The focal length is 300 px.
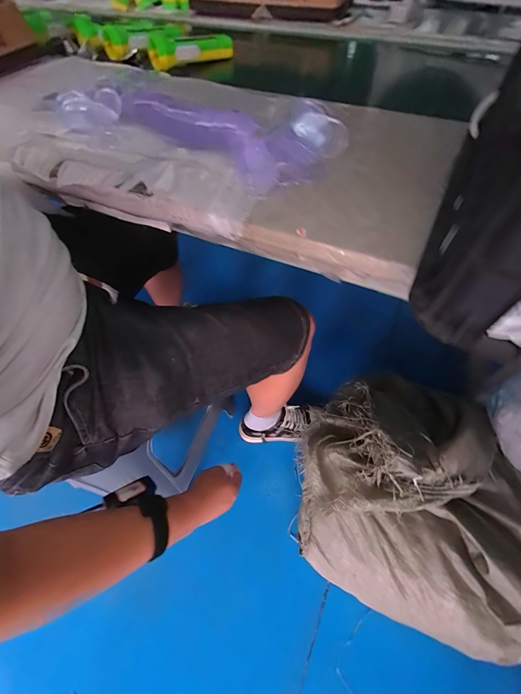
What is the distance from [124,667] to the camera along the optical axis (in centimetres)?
68.1

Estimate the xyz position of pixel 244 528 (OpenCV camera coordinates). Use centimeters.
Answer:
(-4.4, 50.5, 82.7)

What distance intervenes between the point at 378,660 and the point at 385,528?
44.5 centimetres

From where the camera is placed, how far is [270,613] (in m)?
0.725

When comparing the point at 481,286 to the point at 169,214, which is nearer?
the point at 481,286

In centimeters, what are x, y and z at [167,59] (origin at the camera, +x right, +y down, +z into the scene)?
(-17.6, -54.1, 56.0)

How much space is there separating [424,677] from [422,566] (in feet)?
1.315

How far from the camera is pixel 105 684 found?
0.663 m

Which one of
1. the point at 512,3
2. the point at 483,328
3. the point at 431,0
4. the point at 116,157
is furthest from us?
the point at 431,0

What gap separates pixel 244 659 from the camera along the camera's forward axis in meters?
0.688

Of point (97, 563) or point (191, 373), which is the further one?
point (191, 373)

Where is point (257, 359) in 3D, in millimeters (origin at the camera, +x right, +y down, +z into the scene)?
(-4, 19, 436)

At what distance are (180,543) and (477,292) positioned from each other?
92.8 cm

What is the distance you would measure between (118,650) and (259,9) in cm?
155.4

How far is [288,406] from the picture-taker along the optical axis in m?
0.860

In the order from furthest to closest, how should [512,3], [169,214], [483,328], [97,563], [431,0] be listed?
[431,0] > [512,3] > [169,214] > [97,563] > [483,328]

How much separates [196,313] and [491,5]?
0.902 metres

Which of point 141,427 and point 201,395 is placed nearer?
point 141,427

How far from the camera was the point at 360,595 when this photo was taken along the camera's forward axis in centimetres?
63.8

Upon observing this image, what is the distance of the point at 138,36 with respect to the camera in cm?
58.9

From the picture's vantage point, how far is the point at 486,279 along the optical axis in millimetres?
179

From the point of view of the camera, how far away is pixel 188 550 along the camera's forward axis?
32.04 inches

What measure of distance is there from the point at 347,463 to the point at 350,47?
3.107 feet
